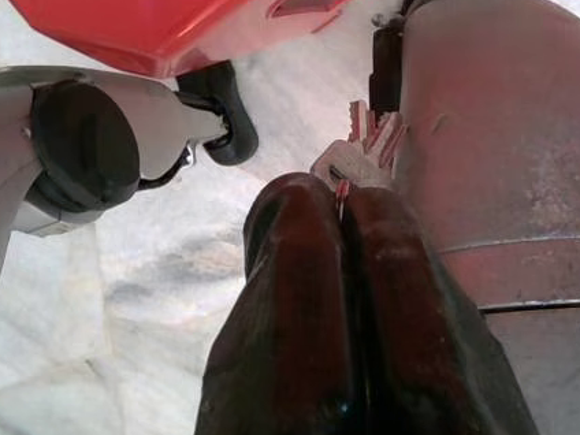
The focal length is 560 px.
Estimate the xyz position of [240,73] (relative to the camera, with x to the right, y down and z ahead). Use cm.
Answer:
(-6.0, -17.2, 64.6)

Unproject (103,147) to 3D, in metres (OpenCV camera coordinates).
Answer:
(-0.109, -0.042, 0.322)

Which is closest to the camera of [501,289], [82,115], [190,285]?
[501,289]

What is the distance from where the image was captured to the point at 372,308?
0.06 metres

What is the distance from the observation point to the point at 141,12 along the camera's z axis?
0.19m

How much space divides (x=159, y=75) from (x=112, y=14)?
0.096 ft

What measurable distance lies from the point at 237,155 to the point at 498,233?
0.58 metres

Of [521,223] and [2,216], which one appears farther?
[2,216]

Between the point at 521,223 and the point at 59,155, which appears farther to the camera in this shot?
the point at 59,155

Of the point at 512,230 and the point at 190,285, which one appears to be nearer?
the point at 512,230

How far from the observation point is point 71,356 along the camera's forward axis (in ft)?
3.17

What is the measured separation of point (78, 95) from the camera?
0.31 metres

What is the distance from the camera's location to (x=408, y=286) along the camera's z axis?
0.209 feet

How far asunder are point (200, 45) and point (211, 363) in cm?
16.4

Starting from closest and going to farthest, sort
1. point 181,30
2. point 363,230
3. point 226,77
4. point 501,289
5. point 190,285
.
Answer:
point 363,230
point 501,289
point 181,30
point 226,77
point 190,285

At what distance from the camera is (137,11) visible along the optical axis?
18.8cm

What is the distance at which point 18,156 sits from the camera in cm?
27.1

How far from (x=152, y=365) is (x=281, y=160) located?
446 millimetres

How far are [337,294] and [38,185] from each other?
27.0 cm

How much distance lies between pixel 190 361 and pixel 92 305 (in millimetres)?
178

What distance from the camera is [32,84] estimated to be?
317 millimetres

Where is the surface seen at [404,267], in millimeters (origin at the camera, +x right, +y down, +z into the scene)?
(14, 6, 66)

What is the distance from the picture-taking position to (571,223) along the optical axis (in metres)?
0.10
